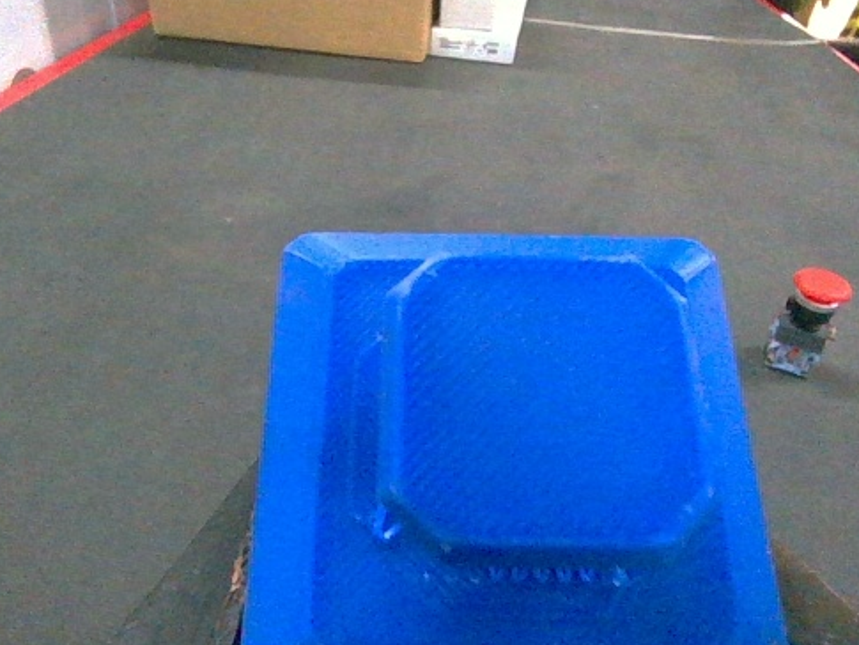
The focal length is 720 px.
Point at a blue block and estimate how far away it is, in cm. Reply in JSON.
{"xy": [509, 512], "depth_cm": 6.2}
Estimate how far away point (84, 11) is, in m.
1.143
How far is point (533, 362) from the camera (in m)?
0.068
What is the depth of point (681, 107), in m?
1.073
